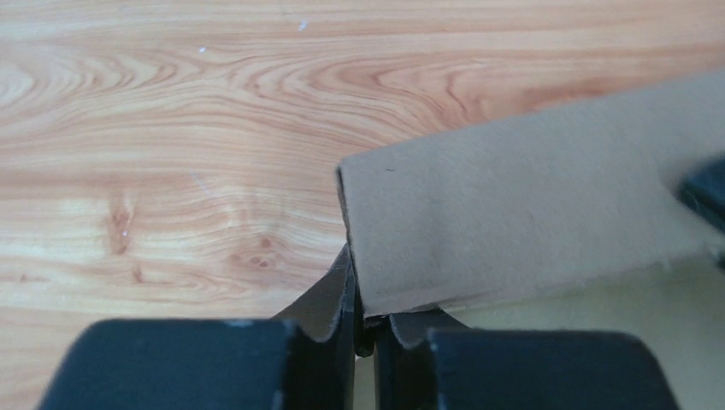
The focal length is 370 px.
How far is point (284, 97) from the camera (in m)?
0.212
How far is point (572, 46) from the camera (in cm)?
19.2
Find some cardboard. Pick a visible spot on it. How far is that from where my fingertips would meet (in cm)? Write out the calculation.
Where the fingertips would meet: pixel (365, 251), depth: about 14.9 cm
Cardboard: pixel (520, 207), depth: about 8.8 cm
Forward = object depth - fingertip depth = 8.8 - 14.9 = -6.1 cm
Right of the fingertips: about 3.8 cm
Down from the fingertips: about -1.8 cm
Total distance = sqrt(forward^2 + right^2 + down^2) = sqrt((-6.1)^2 + 3.8^2 + (-1.8)^2) = 7.4 cm
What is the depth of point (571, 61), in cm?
19.1
